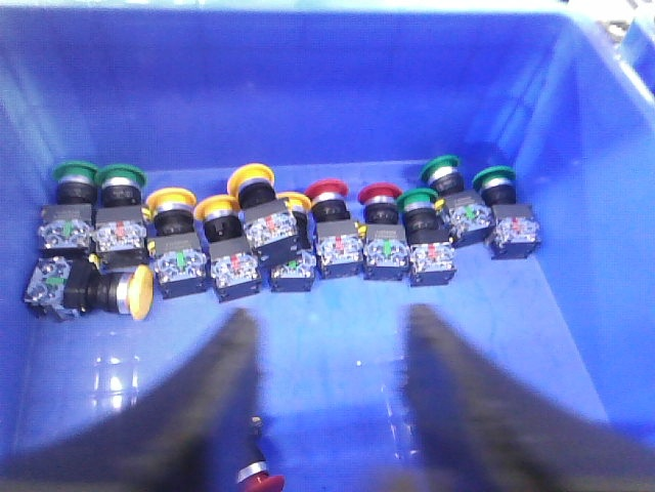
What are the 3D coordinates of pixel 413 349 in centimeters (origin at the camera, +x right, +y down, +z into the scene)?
(1.7, 2.5, 10.3)

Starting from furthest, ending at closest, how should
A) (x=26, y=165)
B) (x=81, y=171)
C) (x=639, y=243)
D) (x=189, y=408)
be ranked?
1. (x=81, y=171)
2. (x=26, y=165)
3. (x=639, y=243)
4. (x=189, y=408)

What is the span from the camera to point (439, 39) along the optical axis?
1.232 feet

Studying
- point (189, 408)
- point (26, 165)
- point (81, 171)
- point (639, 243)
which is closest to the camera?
point (189, 408)

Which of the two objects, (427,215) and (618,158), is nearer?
(618,158)

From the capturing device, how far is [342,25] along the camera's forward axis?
35.1cm

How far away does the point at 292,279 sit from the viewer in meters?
0.38

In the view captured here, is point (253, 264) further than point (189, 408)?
Yes

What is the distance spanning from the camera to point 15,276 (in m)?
0.33

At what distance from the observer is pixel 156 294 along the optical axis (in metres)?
0.38

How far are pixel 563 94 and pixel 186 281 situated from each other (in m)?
0.32

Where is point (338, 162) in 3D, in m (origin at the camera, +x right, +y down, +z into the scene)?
(0.009, -0.058, 0.469)

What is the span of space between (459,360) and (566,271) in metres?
0.35

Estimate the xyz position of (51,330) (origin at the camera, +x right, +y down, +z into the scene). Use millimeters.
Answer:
(-190, 72, 350)

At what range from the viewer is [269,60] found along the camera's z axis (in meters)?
0.36

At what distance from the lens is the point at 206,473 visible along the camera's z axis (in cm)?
6.8

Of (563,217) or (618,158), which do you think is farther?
(563,217)

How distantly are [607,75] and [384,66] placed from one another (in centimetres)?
15.3

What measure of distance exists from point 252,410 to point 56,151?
36.0 cm

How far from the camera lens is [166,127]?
1.310 ft

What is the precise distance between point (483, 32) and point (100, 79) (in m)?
0.28

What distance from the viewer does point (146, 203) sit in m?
0.39

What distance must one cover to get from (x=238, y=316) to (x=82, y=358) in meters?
0.28
